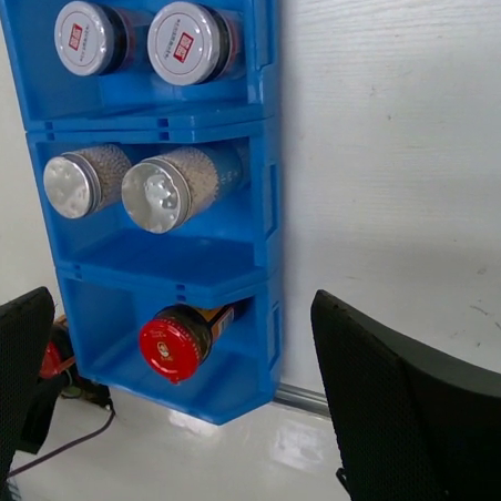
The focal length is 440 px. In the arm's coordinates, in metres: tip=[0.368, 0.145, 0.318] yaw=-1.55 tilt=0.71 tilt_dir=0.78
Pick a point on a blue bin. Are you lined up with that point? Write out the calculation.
Blue bin: pixel (60, 100)
Where the gripper would land if it went straight down: (364, 155)
Gap right in the image ≈ -0.298 m
Gap up in the image ≈ 0.040 m
Image right, in the arm's axes = (cos(yaw), sin(yaw)) = (cos(-1.55), sin(-1.55)) = (0.021, -1.000)
Image up, in the arm's axes = (-sin(yaw), cos(yaw)) = (1.000, 0.021)
Move = gap right × image right + gap up × image up = -0.298 × (0.021, -1.000) + 0.040 × (1.000, 0.021) = (0.034, 0.299) m
Goal = tip + move = (0.368, 0.145) + (0.034, 0.299) = (0.402, 0.444) m
Distance to move = √(0.034² + 0.299²) = 0.301 m
Lined up (within 0.02 m)? 0.301 ≥ 0.02, so no
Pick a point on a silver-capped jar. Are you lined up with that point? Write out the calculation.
Silver-capped jar: pixel (82, 180)
Where the gripper would land if it went straight down: (364, 155)
Gap right in the image ≈ -0.195 m
Gap up in the image ≈ -0.016 m
Image right, in the arm's axes = (cos(yaw), sin(yaw)) = (cos(-1.55), sin(-1.55)) = (0.021, -1.000)
Image up, in the arm's axes = (-sin(yaw), cos(yaw)) = (1.000, 0.021)
Move = gap right × image right + gap up × image up = -0.195 × (0.021, -1.000) + (-0.016) × (1.000, 0.021) = (-0.020, 0.195) m
Goal = tip + move = (0.368, 0.145) + (-0.020, 0.195) = (0.348, 0.340) m
Distance to move = √((-0.020)² + 0.195²) = 0.196 m
Lined up (within 0.02 m)? 0.196 ≥ 0.02, so no
